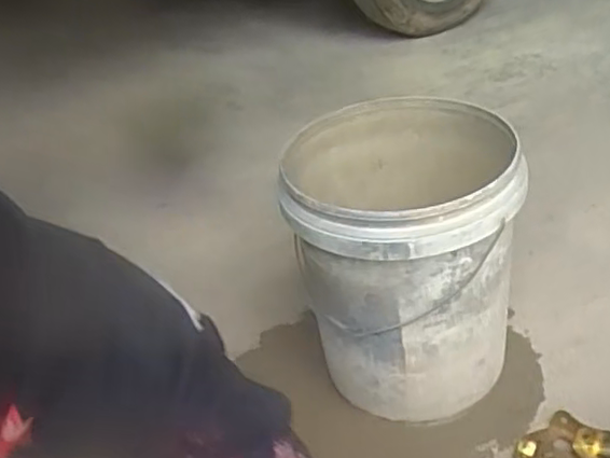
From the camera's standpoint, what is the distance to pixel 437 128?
971 mm

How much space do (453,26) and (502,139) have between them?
1.528 metres

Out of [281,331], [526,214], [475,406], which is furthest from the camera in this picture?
[526,214]

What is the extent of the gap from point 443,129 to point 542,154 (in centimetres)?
74.3

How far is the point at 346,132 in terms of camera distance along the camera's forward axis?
0.998 meters

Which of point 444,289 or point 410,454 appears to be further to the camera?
point 410,454

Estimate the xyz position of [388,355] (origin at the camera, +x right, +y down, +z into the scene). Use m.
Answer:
(0.108, 0.159, 0.876)

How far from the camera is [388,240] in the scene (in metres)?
0.761

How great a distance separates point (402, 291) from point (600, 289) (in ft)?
1.609

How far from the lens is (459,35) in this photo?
2352 mm

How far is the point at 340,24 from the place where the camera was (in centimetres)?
253.4

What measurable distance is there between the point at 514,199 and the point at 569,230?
0.570m

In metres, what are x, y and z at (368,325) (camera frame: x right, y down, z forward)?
(0.080, 0.119, 0.855)

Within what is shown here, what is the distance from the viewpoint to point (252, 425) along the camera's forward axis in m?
0.406

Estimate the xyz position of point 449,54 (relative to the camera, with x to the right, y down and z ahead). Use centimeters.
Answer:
(45.2, -54.4, 206.7)

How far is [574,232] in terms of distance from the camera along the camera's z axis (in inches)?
50.63

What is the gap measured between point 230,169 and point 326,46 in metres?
0.770

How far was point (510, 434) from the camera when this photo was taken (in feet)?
2.983

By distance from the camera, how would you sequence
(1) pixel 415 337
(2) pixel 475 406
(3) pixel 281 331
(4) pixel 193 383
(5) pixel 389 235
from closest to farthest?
1. (4) pixel 193 383
2. (5) pixel 389 235
3. (1) pixel 415 337
4. (2) pixel 475 406
5. (3) pixel 281 331

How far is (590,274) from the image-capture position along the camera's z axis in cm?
113.6

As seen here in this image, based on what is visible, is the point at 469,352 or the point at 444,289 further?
the point at 469,352

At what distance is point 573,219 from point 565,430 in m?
0.584
